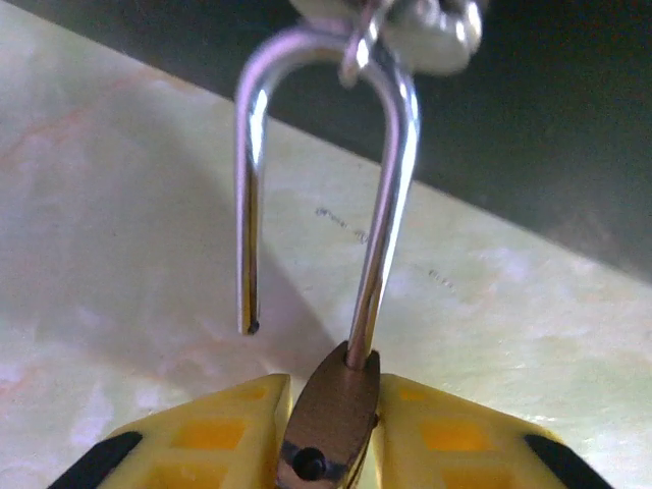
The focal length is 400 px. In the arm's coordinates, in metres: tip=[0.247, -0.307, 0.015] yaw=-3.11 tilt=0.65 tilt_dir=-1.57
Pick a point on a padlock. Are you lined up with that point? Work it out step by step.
Padlock: pixel (328, 432)
Spot straight below the gripper: (330, 369)
Error right in the image ~ 0.000 m
Error up in the image ~ -0.008 m
Image right, in the arm's axes = (cos(yaw), sin(yaw)) = (cos(-3.11), sin(-3.11)) = (-1.000, -0.032)
Image up, in the arm's axes = (-sin(yaw), cos(yaw)) = (0.032, -1.000)
Move = error right * image right + error up * image up = 0.000 * (-1.000, -0.032) + (-0.008) * (0.032, -1.000) = (0.000, 0.008) m
New position = tip + move = (0.247, -0.307) + (0.000, 0.008) = (0.247, -0.299) m
Distance to move = sqrt(0.000**2 + 0.008**2) = 0.008 m
Lined up (within 0.02 m)? 0.008 < 0.02, so yes
